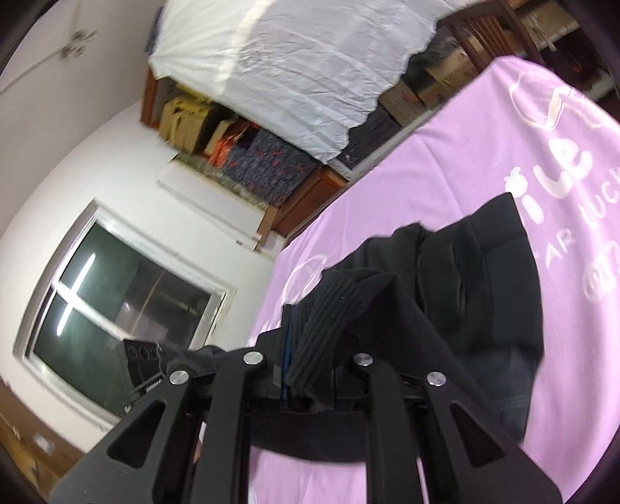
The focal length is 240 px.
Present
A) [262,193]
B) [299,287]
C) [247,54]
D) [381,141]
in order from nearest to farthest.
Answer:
[299,287] → [247,54] → [381,141] → [262,193]

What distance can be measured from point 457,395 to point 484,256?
17.8 cm

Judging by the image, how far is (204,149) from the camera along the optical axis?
148.0cm

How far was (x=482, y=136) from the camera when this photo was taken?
0.259 metres

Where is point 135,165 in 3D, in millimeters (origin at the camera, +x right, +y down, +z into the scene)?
(-1186, -607, 1254)

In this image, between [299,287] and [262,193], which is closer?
[299,287]

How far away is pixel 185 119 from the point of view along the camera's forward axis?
3.975 feet

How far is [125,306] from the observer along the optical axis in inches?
43.06

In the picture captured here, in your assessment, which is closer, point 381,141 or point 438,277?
point 438,277

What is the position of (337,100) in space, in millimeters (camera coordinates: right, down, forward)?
(128, -641, 844)

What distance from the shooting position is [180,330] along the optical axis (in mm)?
1255

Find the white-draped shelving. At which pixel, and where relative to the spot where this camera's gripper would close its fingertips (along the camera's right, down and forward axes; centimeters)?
(295, 74), offset (-5.0, -77.5, 65.0)

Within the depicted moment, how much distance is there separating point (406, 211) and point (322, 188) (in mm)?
985

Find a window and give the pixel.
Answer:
(116,310)

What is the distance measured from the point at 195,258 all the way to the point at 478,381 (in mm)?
1457

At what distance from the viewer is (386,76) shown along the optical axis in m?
0.717

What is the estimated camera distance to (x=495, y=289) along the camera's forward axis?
0.158 meters

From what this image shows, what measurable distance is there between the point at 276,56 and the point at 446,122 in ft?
2.552

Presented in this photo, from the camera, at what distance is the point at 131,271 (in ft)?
3.852
